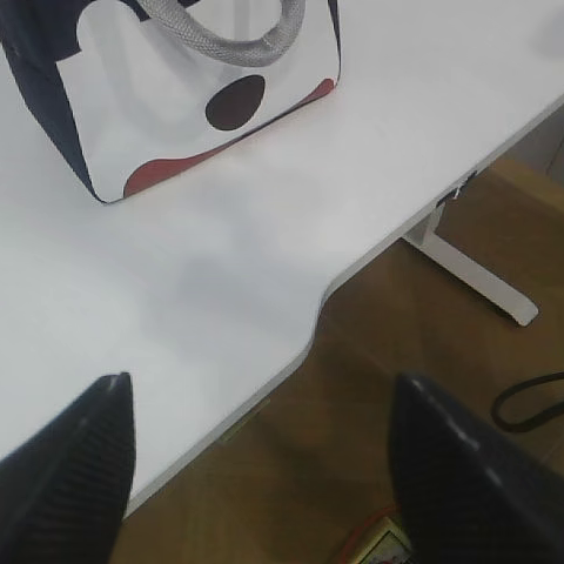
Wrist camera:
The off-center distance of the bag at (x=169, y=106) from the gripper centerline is 60 millimeters to the left.
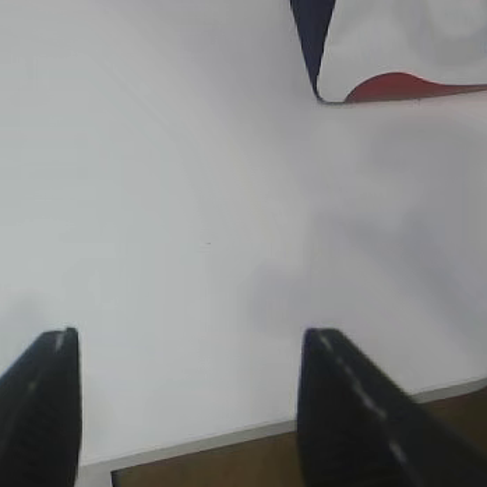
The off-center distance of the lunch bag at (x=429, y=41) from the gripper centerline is 130 millimeters to the right.
